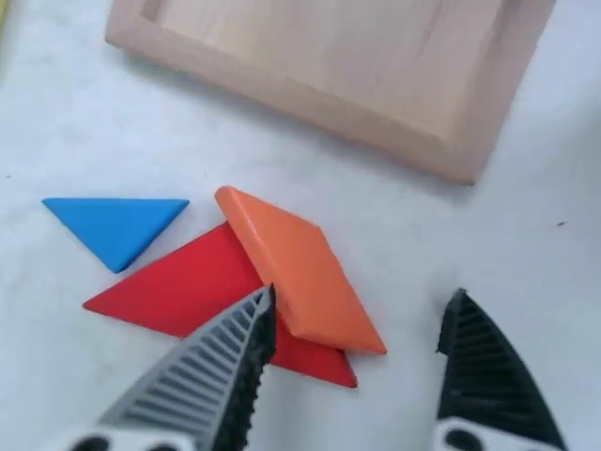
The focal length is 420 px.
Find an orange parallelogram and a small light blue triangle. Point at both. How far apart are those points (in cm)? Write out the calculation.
Orange parallelogram: at (296, 268), depth ≈ 12.8 cm
Small light blue triangle: at (118, 226), depth ≈ 14.5 cm
Difference in the image plane ≈ 6.2 cm
Depth difference = 14.5 - 12.8 = 1.7 cm
Distance = √(difference in the image plane² + depth difference²) = √(6.2² + 1.7²) = 6.4 cm
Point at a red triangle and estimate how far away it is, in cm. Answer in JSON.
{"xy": [178, 286], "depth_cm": 14.5}
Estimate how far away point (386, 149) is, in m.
0.138
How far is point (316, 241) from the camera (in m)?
0.141
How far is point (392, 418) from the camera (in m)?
0.150
